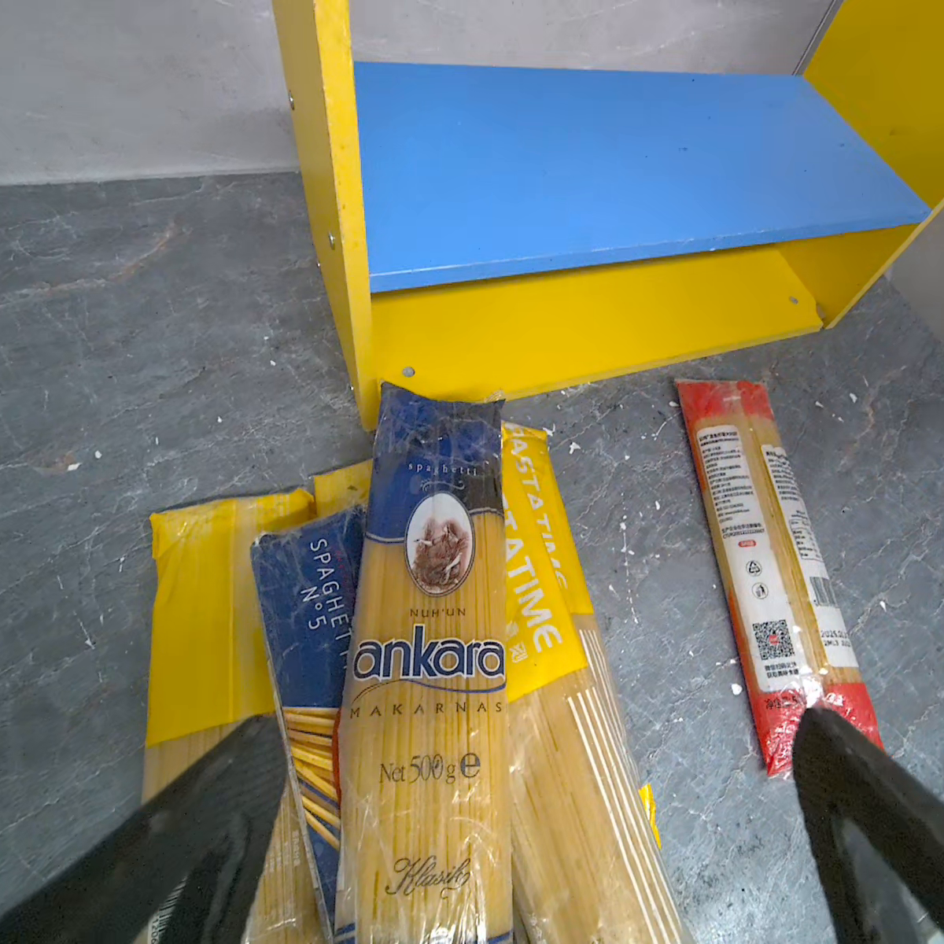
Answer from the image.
For 'the gripper does not have the dark-blue spaghetti pack near <311, 588> on its ___ side' to be accurate in the camera view, which word goes in the blank, left or right?
right
Suppose the image were accidentally flipped top-to-bottom. On which side of centre would the dark-blue spaghetti pack near <311, 588> then be, left or right?
left
